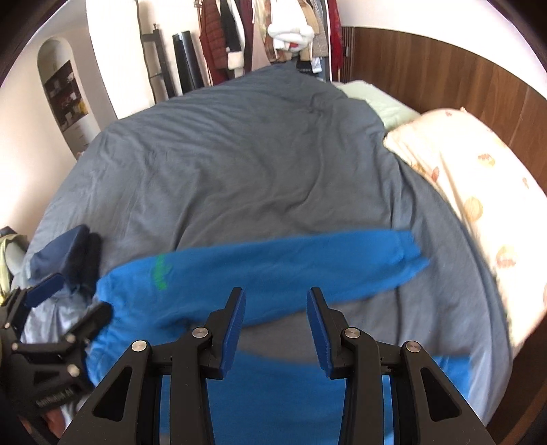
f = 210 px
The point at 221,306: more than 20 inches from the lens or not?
no
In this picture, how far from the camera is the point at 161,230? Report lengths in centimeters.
42.1
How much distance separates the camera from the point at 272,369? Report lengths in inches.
9.5
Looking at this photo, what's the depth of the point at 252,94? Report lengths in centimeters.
87.7
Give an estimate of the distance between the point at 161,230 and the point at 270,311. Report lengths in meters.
0.302
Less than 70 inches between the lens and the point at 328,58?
yes
